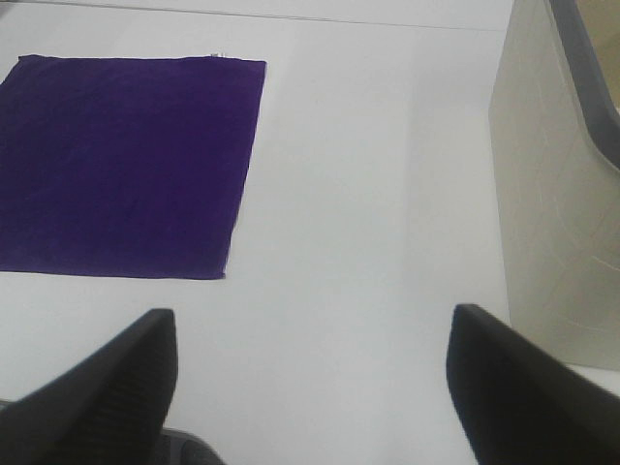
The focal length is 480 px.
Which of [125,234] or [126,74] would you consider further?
[126,74]

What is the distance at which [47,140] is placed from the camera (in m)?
0.52

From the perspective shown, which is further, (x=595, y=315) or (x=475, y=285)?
(x=475, y=285)

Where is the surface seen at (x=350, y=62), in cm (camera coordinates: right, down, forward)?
(5.2, -19.9, 63.0)

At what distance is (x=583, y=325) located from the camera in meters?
0.34

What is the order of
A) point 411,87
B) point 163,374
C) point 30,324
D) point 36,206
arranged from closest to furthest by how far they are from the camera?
point 163,374
point 30,324
point 36,206
point 411,87

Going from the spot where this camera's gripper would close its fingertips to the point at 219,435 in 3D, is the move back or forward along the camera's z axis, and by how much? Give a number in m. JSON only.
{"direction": "forward", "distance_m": 0.217}

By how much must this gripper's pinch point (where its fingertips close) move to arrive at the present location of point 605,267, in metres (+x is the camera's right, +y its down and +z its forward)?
(0.171, -0.001, 0.163)

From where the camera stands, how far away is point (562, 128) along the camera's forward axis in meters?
0.30

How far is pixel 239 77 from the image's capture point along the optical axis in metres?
0.60

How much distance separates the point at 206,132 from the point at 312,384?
30.1 cm

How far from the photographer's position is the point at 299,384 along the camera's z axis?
36.0 centimetres

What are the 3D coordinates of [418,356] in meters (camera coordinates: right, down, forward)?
(0.083, 0.109, 0.374)

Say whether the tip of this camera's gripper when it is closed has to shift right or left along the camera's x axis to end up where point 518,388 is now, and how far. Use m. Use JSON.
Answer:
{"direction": "right", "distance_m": 0.037}

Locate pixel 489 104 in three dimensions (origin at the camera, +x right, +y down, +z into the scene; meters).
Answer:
(0.211, -0.131, 0.573)

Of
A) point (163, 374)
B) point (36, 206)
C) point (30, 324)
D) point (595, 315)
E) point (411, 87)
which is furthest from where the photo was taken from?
point (411, 87)

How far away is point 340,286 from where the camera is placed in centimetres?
41.4

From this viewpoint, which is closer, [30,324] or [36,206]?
[30,324]

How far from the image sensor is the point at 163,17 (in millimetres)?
702

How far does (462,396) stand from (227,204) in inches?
14.92

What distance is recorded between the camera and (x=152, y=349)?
102mm

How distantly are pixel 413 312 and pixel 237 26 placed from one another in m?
0.49

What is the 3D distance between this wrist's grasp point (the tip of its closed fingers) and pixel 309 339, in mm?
271

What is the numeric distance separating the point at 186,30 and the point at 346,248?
0.43 m

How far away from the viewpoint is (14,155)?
51.0 cm

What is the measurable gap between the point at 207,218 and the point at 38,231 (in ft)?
0.51

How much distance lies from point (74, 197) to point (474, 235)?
0.38m
